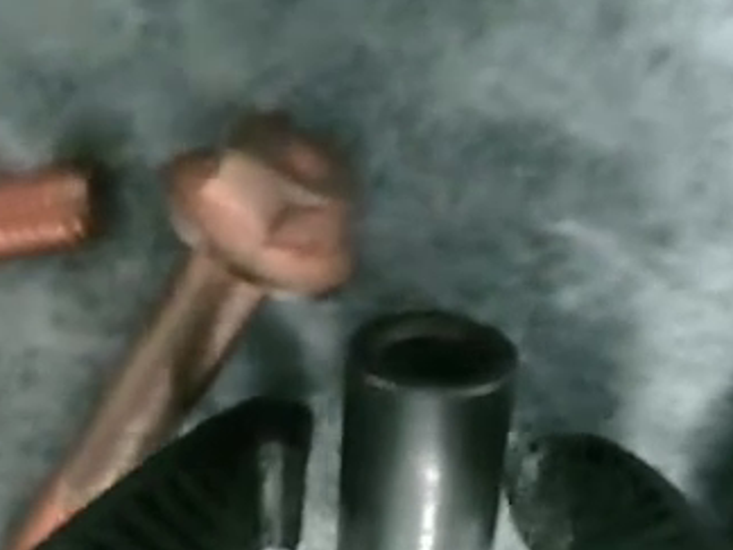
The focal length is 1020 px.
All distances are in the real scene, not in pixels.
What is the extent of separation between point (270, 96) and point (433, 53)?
16mm

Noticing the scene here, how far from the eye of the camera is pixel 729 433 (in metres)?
0.121

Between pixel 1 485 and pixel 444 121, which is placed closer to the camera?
pixel 444 121

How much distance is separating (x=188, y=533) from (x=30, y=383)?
1.36 inches

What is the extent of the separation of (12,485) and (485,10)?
0.082 m

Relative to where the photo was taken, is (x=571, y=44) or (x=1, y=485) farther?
(x=1, y=485)

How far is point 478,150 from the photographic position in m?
0.102

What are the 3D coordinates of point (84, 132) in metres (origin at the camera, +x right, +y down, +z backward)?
(-0.028, -0.014, -0.102)

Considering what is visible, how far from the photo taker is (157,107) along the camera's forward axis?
0.329 ft

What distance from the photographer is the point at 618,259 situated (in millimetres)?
109

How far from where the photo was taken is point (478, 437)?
0.108 meters

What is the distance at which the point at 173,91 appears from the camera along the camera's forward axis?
9.9cm

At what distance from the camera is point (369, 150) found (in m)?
0.102

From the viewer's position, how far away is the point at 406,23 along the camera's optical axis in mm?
94

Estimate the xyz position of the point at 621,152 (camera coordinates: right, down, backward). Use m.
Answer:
(0.026, -0.012, -0.101)

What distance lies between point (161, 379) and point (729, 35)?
0.228 feet

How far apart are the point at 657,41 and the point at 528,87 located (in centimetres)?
1.3

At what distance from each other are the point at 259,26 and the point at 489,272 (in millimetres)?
36

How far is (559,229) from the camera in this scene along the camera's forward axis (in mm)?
107

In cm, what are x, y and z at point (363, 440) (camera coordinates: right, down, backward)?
(0.0, 1.7, -10.9)

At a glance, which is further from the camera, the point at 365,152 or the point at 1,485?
the point at 1,485
